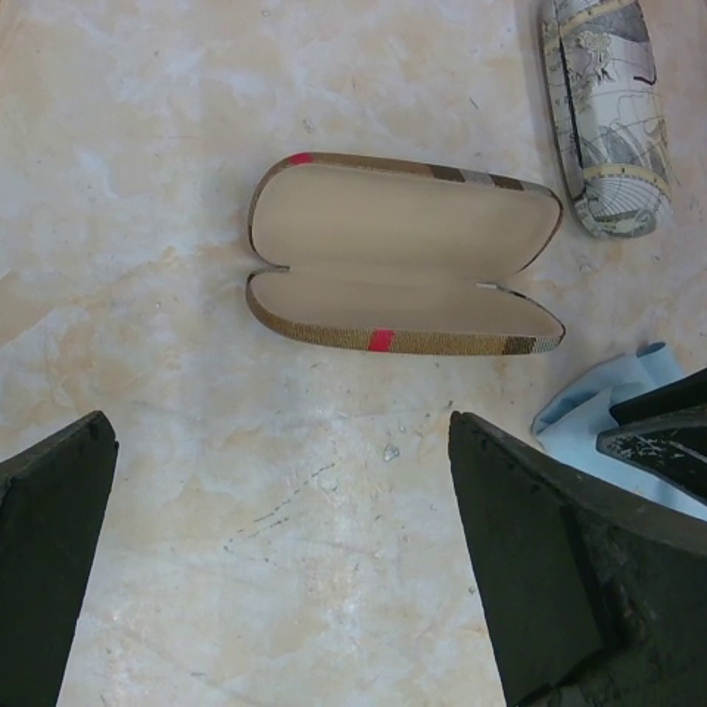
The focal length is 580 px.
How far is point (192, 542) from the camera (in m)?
0.270
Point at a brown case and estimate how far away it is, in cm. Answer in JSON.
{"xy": [391, 254], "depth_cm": 30.1}
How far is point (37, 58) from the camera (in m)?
0.264
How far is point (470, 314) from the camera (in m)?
0.287
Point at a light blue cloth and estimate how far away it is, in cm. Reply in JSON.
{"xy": [567, 427], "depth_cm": 31.5}
